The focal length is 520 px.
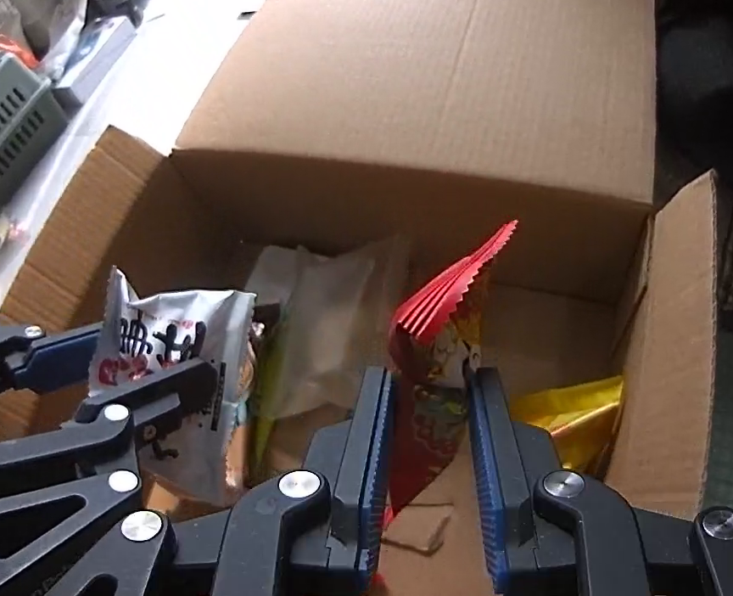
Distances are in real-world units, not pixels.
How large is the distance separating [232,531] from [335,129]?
0.183 meters

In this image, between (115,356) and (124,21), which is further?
(124,21)

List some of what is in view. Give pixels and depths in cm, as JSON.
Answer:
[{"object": "red packet", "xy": [443, 347], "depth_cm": 11.8}]

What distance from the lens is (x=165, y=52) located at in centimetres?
122.3

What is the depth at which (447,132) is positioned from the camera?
0.202 m

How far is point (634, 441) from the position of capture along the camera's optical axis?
0.136m

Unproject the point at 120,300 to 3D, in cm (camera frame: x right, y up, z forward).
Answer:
(-8.5, -0.3, 16.6)

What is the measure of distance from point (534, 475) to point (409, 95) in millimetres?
176

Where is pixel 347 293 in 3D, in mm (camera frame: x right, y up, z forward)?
(-9, 2, 240)

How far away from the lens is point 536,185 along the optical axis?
184mm

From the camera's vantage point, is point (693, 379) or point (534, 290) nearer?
point (693, 379)

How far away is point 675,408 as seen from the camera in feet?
0.389

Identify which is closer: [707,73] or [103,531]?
[103,531]

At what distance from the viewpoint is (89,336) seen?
6.42 inches

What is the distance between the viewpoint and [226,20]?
1207mm

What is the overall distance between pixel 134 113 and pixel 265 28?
3.447ft

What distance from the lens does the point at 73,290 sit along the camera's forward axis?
0.721 feet

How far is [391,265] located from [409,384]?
130 millimetres
